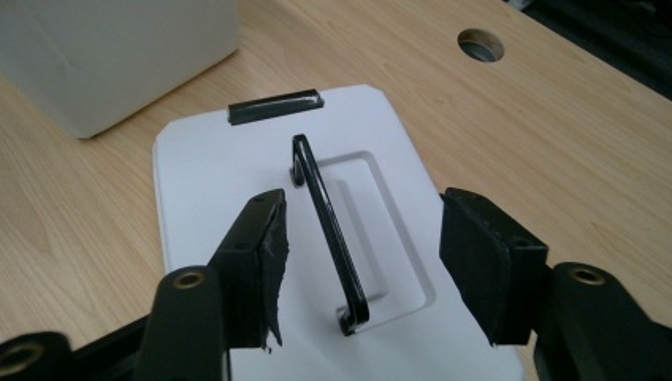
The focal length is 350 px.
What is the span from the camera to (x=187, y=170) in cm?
22.0

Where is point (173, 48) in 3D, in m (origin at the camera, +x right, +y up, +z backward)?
(-0.117, 0.102, -0.248)

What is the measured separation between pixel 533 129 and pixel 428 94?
96 millimetres

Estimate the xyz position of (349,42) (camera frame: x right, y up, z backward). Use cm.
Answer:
(1.3, 14.0, -32.6)

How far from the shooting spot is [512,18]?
370 mm

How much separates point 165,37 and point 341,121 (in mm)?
135

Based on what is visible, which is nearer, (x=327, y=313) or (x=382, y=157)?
(x=327, y=313)

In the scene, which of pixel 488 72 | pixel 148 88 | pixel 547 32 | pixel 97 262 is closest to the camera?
pixel 97 262

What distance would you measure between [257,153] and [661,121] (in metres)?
0.370

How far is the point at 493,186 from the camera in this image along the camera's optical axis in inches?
10.57

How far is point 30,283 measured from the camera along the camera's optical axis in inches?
8.08

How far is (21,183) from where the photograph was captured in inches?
9.17

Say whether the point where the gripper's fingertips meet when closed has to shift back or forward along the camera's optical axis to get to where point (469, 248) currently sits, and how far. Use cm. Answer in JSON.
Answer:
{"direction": "back", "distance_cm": 2.6}

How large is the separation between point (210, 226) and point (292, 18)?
23.0 cm

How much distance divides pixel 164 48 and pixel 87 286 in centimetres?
16.5

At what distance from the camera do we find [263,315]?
0.076m

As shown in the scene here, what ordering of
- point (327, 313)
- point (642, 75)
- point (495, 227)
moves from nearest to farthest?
1. point (495, 227)
2. point (327, 313)
3. point (642, 75)

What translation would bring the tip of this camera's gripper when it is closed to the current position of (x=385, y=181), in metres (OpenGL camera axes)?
(0.025, 0.012, -0.116)

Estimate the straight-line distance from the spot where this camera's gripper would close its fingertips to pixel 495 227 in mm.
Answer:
44

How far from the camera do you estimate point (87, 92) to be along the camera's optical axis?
22.1 centimetres

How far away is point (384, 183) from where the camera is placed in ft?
0.750

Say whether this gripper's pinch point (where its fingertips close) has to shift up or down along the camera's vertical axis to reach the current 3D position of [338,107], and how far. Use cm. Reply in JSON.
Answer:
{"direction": "up", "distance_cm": 6.7}

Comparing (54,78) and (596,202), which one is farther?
(596,202)

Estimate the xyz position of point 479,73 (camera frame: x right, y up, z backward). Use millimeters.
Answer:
(136, 110, -324)

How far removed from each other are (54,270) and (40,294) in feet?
0.047

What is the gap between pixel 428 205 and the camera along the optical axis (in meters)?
0.225

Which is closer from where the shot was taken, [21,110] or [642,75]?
[21,110]
